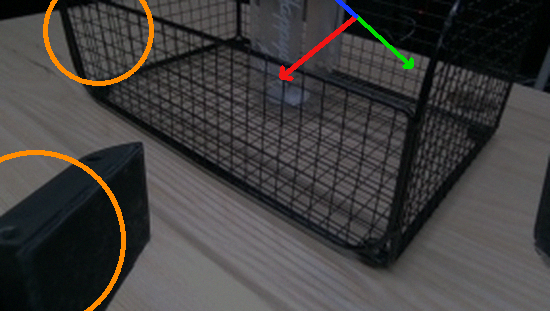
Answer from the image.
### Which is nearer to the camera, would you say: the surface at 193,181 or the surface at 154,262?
surface at 154,262

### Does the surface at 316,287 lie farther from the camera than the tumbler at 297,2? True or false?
false

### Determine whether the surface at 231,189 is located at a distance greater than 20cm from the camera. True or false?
true

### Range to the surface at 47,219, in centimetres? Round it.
6

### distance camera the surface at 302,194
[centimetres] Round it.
29

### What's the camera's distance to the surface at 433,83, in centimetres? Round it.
17

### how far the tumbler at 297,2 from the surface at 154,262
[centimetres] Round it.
20

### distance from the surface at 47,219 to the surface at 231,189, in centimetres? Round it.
23

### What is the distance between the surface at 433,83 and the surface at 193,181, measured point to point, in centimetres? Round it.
19

